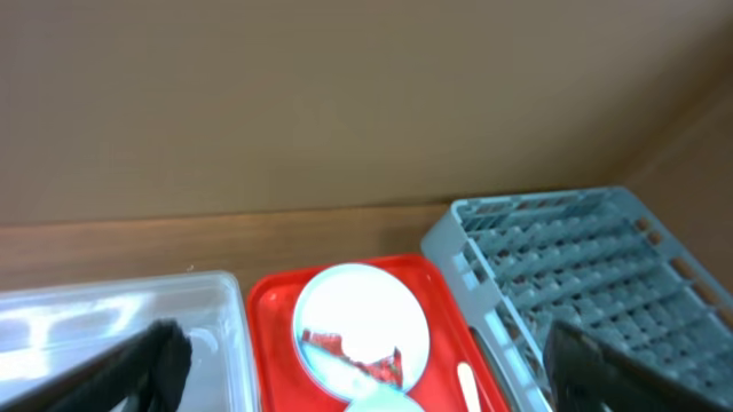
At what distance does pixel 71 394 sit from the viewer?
60 mm

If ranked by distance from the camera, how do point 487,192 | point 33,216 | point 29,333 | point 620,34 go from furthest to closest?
1. point 487,192
2. point 620,34
3. point 33,216
4. point 29,333

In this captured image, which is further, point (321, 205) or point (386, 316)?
point (321, 205)

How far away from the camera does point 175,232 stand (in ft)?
1.688

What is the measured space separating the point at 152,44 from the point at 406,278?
44.2cm

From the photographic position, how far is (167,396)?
86mm

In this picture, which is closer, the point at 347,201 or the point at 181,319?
the point at 181,319

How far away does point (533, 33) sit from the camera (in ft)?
1.618

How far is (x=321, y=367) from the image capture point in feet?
1.467

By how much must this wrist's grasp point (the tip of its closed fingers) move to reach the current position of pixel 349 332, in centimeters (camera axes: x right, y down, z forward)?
(-2.4, 13.3, 40.0)

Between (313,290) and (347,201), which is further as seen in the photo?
(347,201)

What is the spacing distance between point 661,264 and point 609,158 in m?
0.250

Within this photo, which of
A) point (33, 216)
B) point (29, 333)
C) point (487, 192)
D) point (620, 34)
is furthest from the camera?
point (487, 192)

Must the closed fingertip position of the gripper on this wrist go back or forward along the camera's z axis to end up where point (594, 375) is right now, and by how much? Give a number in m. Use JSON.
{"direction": "back", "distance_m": 0.022}

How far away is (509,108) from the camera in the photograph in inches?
23.45

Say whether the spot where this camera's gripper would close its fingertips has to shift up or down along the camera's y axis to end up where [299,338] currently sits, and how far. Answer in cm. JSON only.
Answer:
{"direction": "down", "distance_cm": 12.7}

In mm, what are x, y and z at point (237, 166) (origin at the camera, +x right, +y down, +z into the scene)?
(-176, -55, 499)

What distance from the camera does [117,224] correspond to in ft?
1.623

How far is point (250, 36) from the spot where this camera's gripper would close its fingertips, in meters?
0.366

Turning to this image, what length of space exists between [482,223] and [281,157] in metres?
0.375

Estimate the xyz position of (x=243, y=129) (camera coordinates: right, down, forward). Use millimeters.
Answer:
(-154, -95, 457)

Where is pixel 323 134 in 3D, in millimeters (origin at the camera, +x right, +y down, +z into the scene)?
(-61, -99, 509)

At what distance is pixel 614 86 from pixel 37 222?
0.886 meters

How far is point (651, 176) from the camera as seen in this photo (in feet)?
2.935

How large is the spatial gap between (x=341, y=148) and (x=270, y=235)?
0.554 feet

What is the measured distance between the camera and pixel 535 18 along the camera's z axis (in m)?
0.474

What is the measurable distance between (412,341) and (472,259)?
146 millimetres
